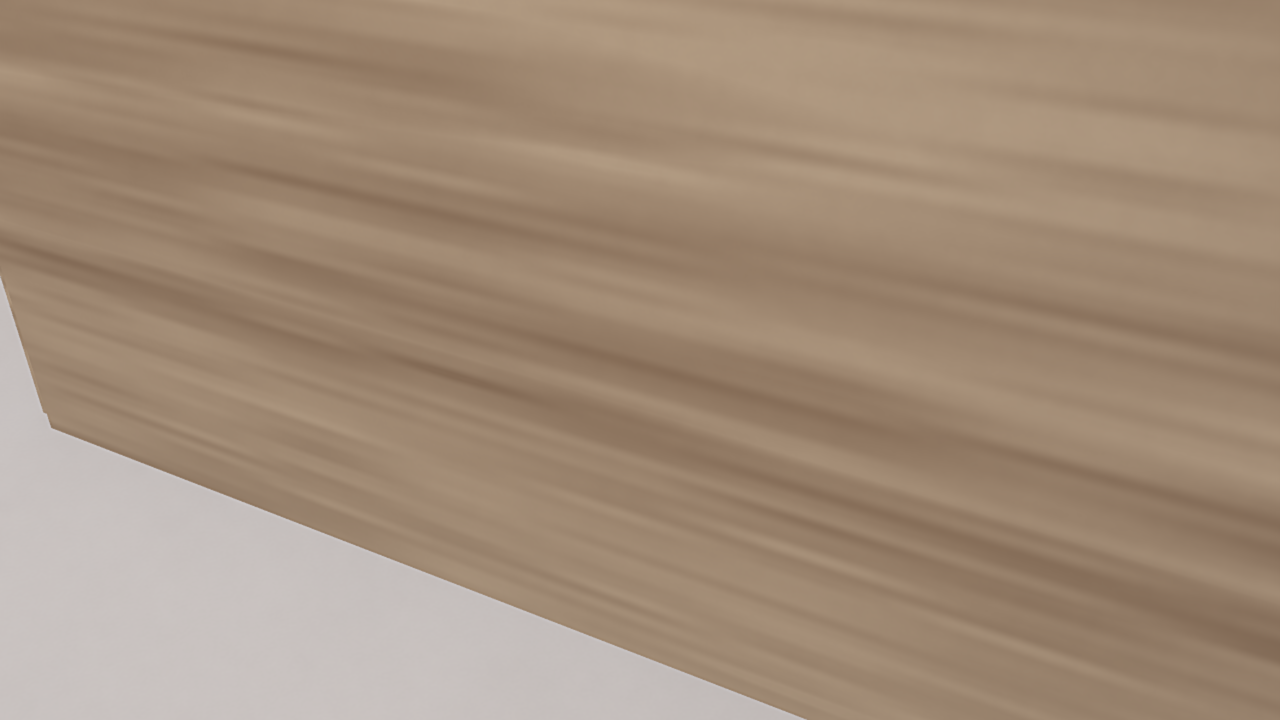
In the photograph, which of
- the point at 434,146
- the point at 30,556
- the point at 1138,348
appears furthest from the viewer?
the point at 30,556

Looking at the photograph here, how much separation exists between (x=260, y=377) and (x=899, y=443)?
0.123 meters

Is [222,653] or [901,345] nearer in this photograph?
[901,345]

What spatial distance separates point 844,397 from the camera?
155mm

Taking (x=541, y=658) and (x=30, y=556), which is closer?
(x=541, y=658)

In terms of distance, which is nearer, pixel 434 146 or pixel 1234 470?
pixel 1234 470

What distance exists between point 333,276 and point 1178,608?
13.7 cm

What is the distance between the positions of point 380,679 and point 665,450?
0.216 feet

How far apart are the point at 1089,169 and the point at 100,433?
0.213 metres

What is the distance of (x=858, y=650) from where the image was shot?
17.4cm

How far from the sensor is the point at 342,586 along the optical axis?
21.4 centimetres

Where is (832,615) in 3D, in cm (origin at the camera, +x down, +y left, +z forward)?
(3.9, -2.9, 17.4)

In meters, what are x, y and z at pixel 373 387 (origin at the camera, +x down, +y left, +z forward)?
(0.005, 0.047, 0.201)

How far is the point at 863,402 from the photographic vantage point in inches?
6.05

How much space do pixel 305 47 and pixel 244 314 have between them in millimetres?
57

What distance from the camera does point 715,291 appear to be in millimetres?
157

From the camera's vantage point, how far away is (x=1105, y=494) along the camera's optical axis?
0.143m

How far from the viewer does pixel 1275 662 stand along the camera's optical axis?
142mm

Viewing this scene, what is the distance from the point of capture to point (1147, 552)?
144 millimetres

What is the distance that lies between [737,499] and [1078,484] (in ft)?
0.163

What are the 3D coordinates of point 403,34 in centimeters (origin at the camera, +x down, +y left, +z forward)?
(-4.6, 3.4, 16.2)

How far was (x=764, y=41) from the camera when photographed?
13.7cm

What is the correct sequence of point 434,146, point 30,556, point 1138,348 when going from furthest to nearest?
point 30,556 → point 434,146 → point 1138,348
